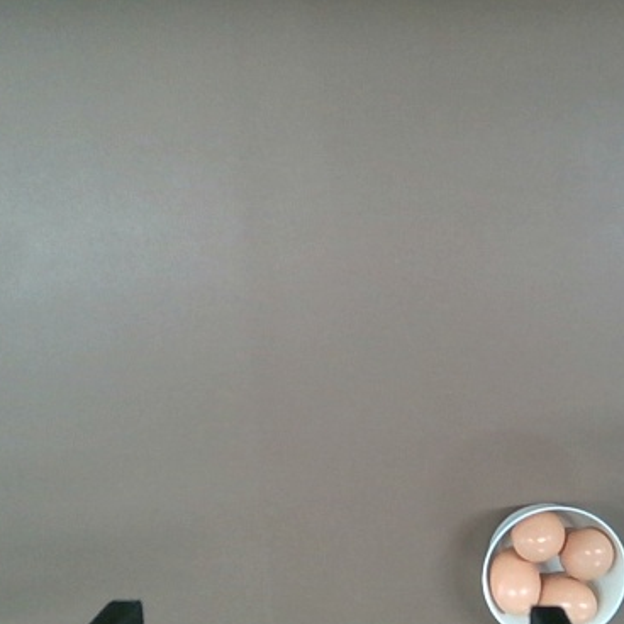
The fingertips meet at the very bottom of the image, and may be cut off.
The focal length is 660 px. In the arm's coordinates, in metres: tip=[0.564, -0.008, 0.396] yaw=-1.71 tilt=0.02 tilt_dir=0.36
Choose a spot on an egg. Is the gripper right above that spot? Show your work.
Egg: pixel (538, 538)
Where the gripper would land: (372, 405)
Gap right in the image ~ 0.131 m
Gap up in the image ~ -0.101 m
Image right, in the arm's axes = (cos(yaw), sin(yaw)) = (cos(-1.71), sin(-1.71)) = (-0.139, -0.990)
Image up, in the arm's axes = (-sin(yaw), cos(yaw)) = (0.990, -0.139)
Move = gap right * image right + gap up * image up = 0.131 * (-0.139, -0.990) + (-0.101) * (0.990, -0.139) = (-0.118, -0.116) m
New position = tip + move = (0.564, -0.008) + (-0.118, -0.116) = (0.446, -0.124) m
Distance to move = sqrt((-0.118)**2 + (-0.116)**2) = 0.165 m
Lined up (within 0.02 m)? 0.165 >= 0.02, so no
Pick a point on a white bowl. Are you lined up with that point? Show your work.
White bowl: pixel (609, 589)
Where the gripper would land: (372, 405)
Gap right in the image ~ 0.194 m
Gap up in the image ~ -0.150 m
Image right, in the arm's axes = (cos(yaw), sin(yaw)) = (cos(-1.71), sin(-1.71)) = (-0.139, -0.990)
Image up, in the arm's axes = (-sin(yaw), cos(yaw)) = (0.990, -0.139)
Move = gap right * image right + gap up * image up = 0.194 * (-0.139, -0.990) + (-0.150) * (0.990, -0.139) = (-0.175, -0.171) m
New position = tip + move = (0.564, -0.008) + (-0.175, -0.171) = (0.389, -0.179) m
Distance to move = sqrt((-0.175)**2 + (-0.171)**2) = 0.245 m
Lined up (within 0.02 m)? 0.245 >= 0.02, so no
